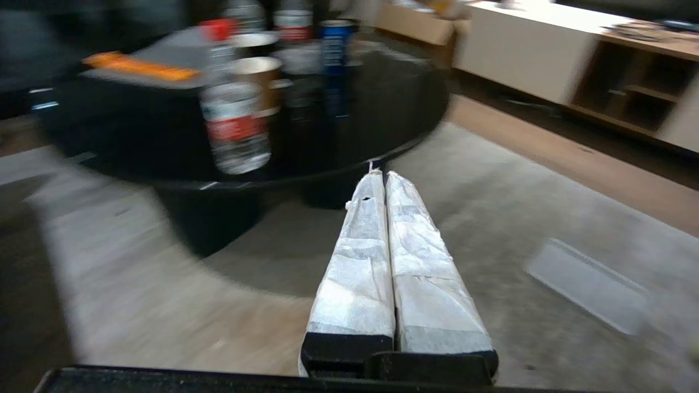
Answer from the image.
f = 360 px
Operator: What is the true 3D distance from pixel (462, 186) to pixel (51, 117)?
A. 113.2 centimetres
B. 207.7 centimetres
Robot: A. 113.2 centimetres
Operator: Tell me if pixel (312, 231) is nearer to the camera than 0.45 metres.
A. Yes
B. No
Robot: B. No
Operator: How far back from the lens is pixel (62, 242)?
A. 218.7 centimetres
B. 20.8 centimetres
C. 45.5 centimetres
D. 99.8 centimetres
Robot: D. 99.8 centimetres
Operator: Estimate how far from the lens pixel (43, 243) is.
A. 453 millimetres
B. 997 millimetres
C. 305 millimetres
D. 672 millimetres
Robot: B. 997 millimetres
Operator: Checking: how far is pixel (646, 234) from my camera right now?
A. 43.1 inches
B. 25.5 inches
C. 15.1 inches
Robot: A. 43.1 inches
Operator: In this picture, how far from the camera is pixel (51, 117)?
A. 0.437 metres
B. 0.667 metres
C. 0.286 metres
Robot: B. 0.667 metres
